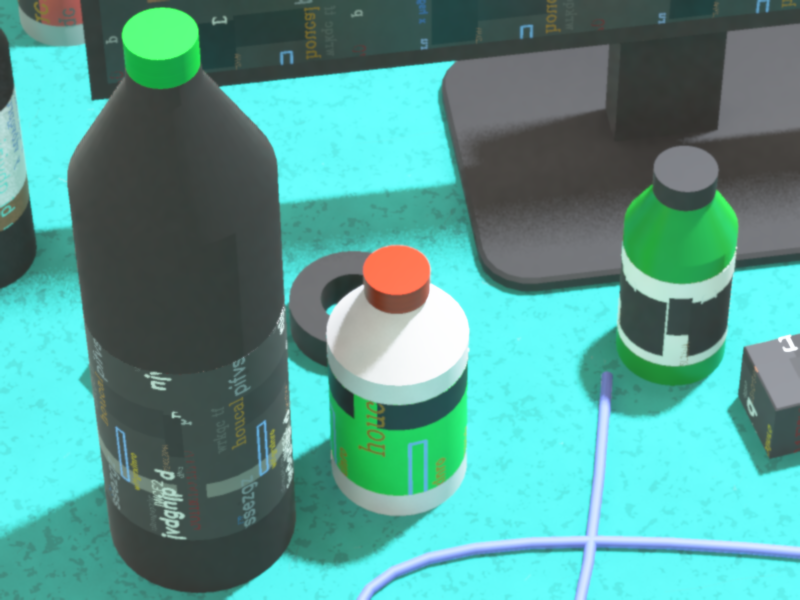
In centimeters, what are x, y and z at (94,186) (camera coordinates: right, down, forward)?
(-12.5, -4.6, 125.5)

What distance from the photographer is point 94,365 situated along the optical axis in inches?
52.71

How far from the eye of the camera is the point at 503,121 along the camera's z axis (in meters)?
1.61

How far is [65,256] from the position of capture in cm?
156.5

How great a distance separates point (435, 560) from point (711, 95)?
313 millimetres

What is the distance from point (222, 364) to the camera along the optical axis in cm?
130.8

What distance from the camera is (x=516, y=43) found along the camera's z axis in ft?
5.01

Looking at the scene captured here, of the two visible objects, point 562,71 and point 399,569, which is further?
point 562,71

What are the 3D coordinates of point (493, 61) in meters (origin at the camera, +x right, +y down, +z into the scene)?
(0.050, -0.128, 1.645)

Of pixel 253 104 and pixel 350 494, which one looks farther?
pixel 253 104

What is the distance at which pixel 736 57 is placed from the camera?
164.6 centimetres

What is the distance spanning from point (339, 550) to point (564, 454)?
4.79 inches

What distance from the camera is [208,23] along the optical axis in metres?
1.49

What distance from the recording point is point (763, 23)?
5.063 ft

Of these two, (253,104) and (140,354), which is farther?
(253,104)

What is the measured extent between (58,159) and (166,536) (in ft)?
0.96

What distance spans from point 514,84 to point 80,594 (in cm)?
38.8
